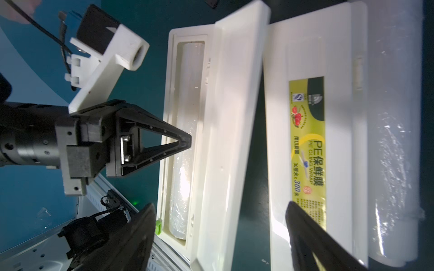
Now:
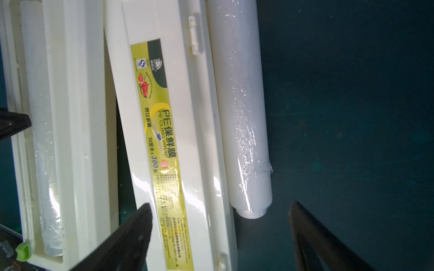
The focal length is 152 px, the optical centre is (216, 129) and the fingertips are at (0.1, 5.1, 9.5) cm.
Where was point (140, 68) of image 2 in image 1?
[296, 101]
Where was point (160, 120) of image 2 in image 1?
[310, 150]
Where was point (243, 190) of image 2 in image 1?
[378, 233]
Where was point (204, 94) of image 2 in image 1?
[362, 129]
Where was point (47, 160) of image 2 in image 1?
[184, 162]
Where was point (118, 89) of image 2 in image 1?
[269, 117]
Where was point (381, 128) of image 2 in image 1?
out of view
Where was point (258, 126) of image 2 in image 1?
[415, 167]
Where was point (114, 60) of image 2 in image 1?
[269, 92]
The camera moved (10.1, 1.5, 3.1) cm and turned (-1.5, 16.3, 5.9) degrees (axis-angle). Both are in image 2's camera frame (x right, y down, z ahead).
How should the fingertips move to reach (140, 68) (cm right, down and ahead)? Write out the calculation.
In image 1: (296, 101)
Lens distortion: small
With the camera's turn undone = (296, 101) rotated by (1.5, -16.3, -5.9) degrees = (244, 94)
Disparity in x = 244 - 140 = 104 px
Pixels from centre = 244 - 216 = 28 px
Depth = (focal length * move right - pixels from centre * move ahead) / disparity = (152 * 10.1 - 28 * 3.1) / 104 = (1535.2 - 86.8) / 104 = 1448.4 / 104 = 13.9 cm
Right of the camera ≈ -6.9 cm
Down from the camera ≈ -5.2 cm
Offset = (right, down, depth) - fingertips = (-6.9, -5.2, 13.9) - (0.1, 5.1, 9.5) = (-7.0, -10.3, 4.4) cm
Between the fingers? no
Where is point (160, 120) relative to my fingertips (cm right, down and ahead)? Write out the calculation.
In image 1: (310, 150)
Lens distortion: small
With the camera's turn undone = (310, 150) rotated by (1.5, -16.3, -5.9) degrees = (259, 137)
Disparity in x = 259 - 160 = 99 px
Pixels from centre = 259 - 216 = 43 px
Depth = (focal length * move right - pixels from centre * move ahead) / disparity = (152 * 10.1 - 43 * 3.1) / 99 = (1535.2 - 133.3) / 99 = 1401.9 / 99 = 14.2 cm
Right of the camera = (x - centre x) * depth / focal length = (160 - 216) * 14.2 / 152 = -5.2 cm
Down from the camera = (y - centre y) * depth / focal length = (120 - 129) * 14.2 / 152 = -0.8 cm
Offset = (right, down, depth) - fingertips = (-5.2, -0.8, 14.2) - (0.1, 5.1, 9.5) = (-5.3, -5.9, 4.7) cm
Between the fingers? no
